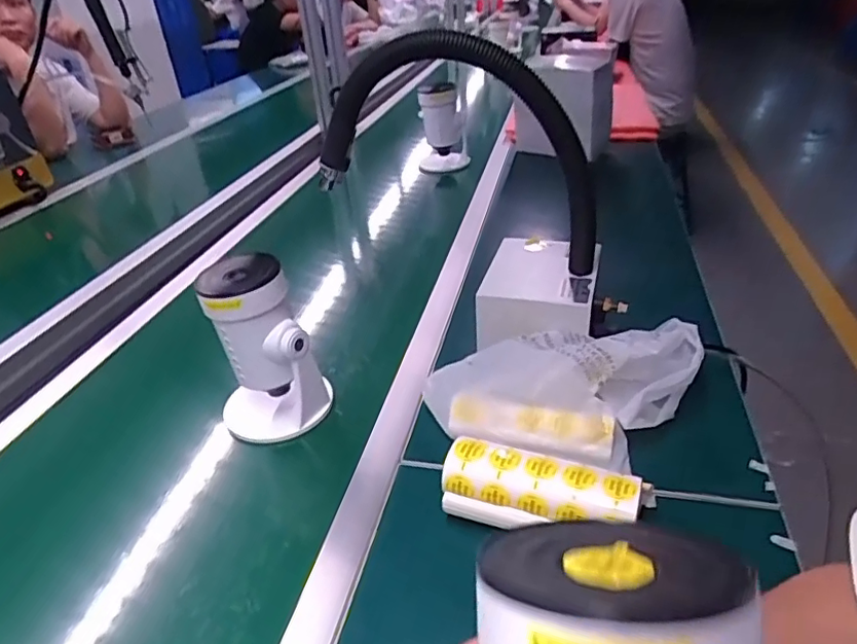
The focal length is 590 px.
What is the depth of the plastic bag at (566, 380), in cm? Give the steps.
Opposite edges: (423, 393), (701, 366)
Real size: about 28.9 cm
Apparent size = sqrt((701 - 423)^2 + (393 - 366)^2) = 279 px
Distance = focal length * real size / apparent size = 590 * 28.9 / 279 = 61.1 cm
